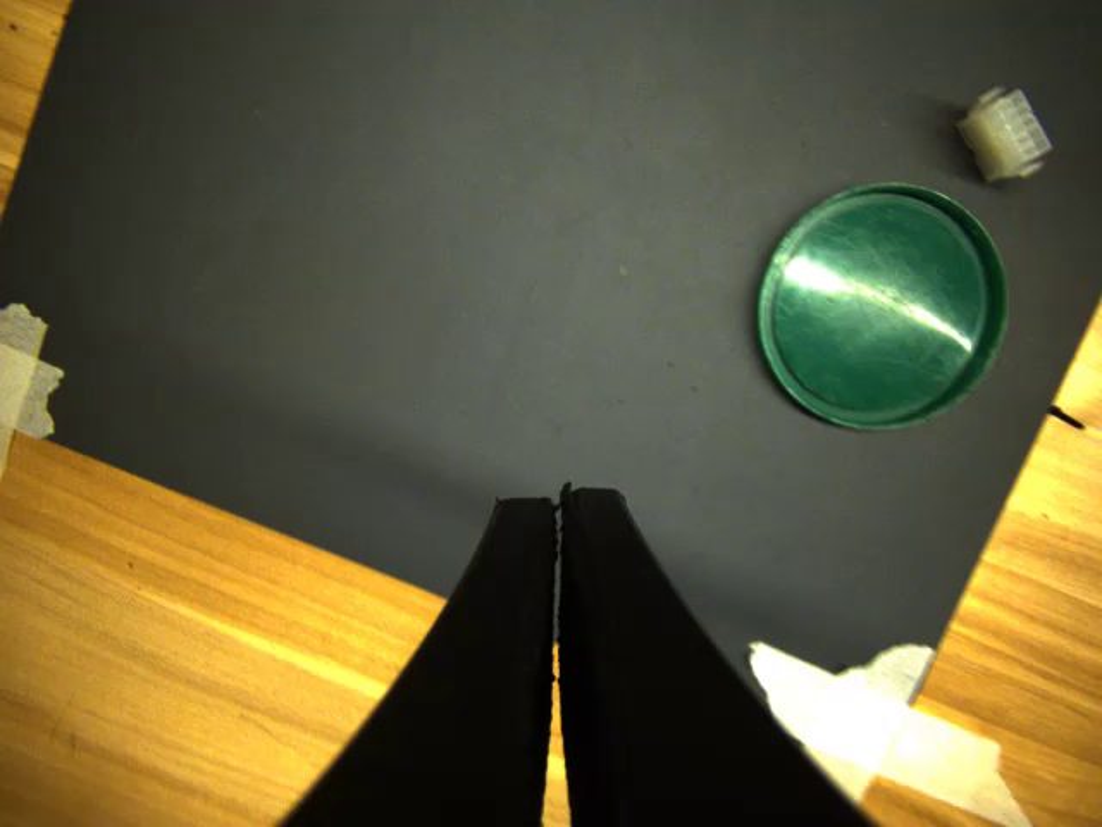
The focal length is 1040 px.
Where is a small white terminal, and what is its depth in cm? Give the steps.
Location: (1004, 135)
Opposite edges: (982, 96), (1026, 176)
Apparent span = √((1026 − 982)² + (176 − 96)²) = 91 px
Physical span ≈ 3.0 cm
Depth = focal length × physical span / apparent span = 1040 × 3.0 / 91 = 34.3 cm
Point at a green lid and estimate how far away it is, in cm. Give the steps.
Location: (884, 302)
Opposite edges: (758, 307), (1006, 307)
Apparent span = 1006 − 758 = 248 px
Physical span ≈ 7.9 cm
Depth = focal length × physical span / apparent span = 1040 × 7.9 / 248 = 33.1 cm
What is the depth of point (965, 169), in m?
0.353
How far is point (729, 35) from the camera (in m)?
0.356
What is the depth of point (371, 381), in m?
0.370
